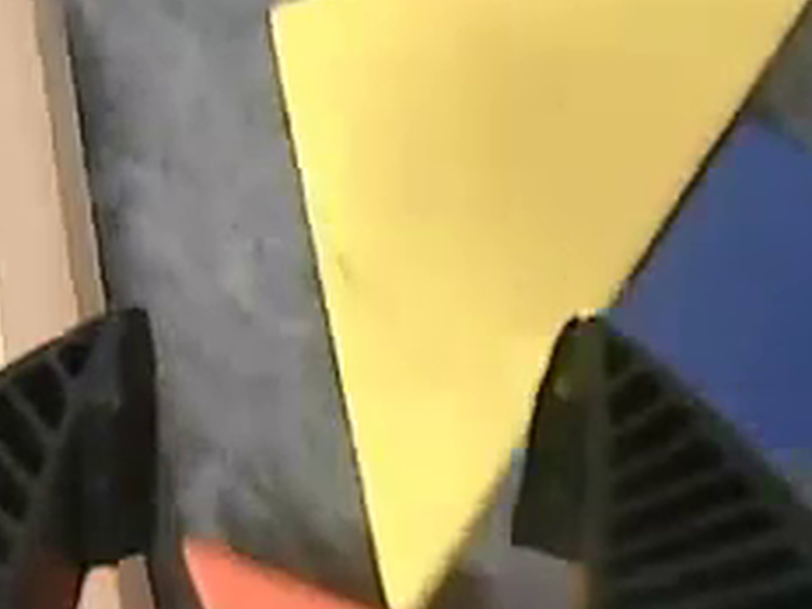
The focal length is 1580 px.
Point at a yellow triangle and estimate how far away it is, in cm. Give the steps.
Position in the image: (505, 110)
Opposite edges: (284, 4), (650, 237)
Apparent size = √((650 - 284)² + (237 - 4)²) = 434 px
Physical size ≈ 4.8 cm
Distance = focal length · physical size / apparent size = 1580 · 4.8 / 434 = 17.5 cm
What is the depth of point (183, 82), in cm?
19.4
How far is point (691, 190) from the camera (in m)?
0.168
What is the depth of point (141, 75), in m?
0.196
